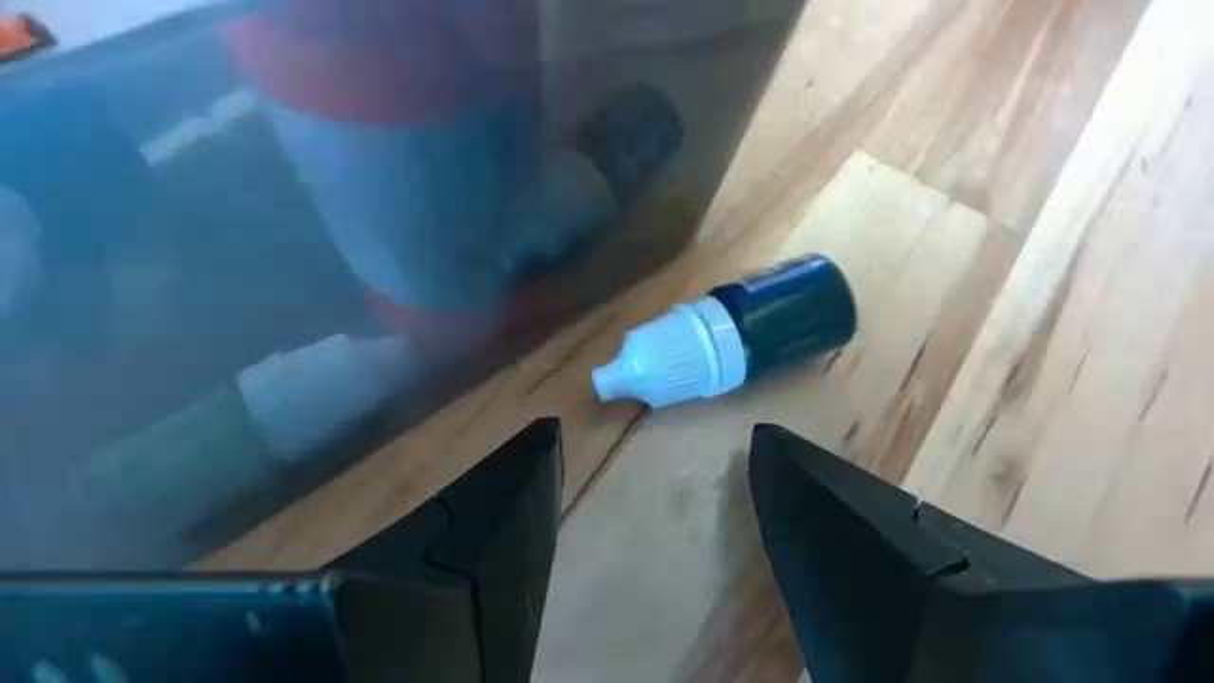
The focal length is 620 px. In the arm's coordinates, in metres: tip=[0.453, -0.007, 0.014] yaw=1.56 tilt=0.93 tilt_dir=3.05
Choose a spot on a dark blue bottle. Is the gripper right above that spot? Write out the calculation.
Dark blue bottle: at (733, 331)
Going straight down, the gripper lands at: (665, 458)
Error right in the picture ≈ 0.011 m
Error up in the picture ≈ 0.017 m
Picture right, in the arm's axes = (cos(yaw), sin(yaw)) = (cos(1.56), sin(1.56)) = (0.011, 1.000)
Picture up, in the arm's axes = (-sin(yaw), cos(yaw)) = (-1.000, 0.011)
Move = error right · picture right + error up · picture up = 0.011 · (0.011, 1.000) + 0.017 · (-1.000, 0.011) = (-0.017, 0.011) m
New position = tip + move = (0.453, -0.007) + (-0.017, 0.011) = (0.436, 0.004) m
Distance to move = √((-0.017)² + 0.011²) = 0.02025 m
Lined up (within 0.02 m)? 0.02025 ≥ 0.02, so no
